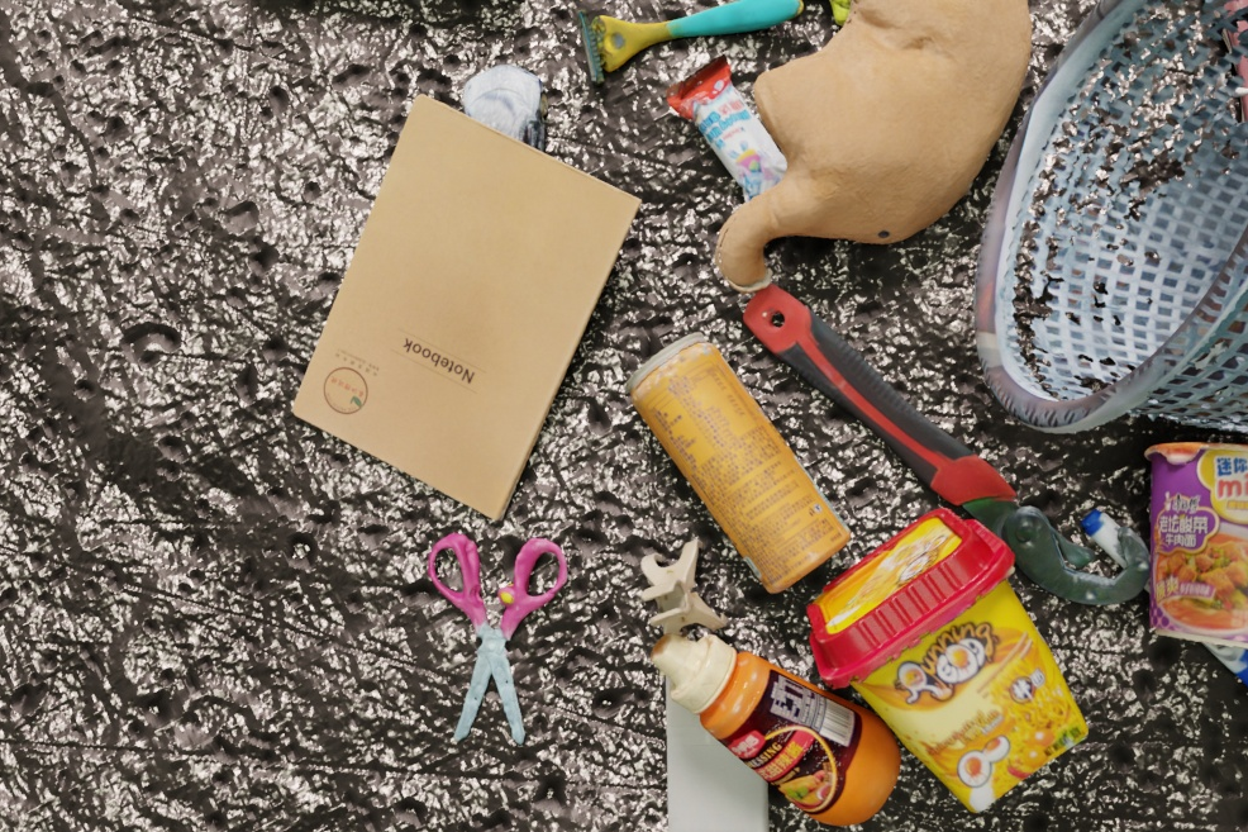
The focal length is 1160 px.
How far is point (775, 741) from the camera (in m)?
0.595
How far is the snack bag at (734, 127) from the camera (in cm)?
67.7
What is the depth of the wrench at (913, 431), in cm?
66.0
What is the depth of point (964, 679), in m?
0.563
